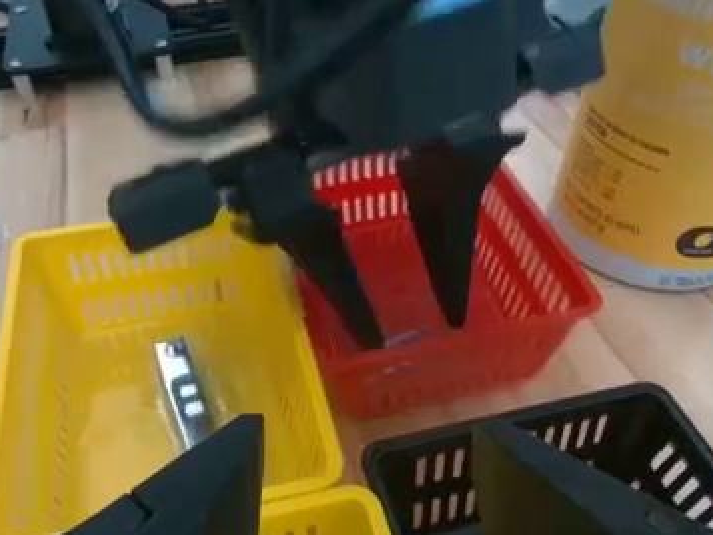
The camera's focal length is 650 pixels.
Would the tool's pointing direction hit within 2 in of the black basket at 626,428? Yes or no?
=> No.
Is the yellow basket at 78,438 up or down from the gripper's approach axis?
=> Down.
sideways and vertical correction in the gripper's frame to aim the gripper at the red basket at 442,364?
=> 1.5 in right and 2.0 in down.
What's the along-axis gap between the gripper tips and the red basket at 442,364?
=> 5.7 in.
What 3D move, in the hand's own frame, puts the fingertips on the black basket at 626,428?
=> 3.9 in right, 2.4 in down and 4.4 in forward.
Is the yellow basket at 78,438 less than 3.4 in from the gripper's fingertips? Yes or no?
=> No.
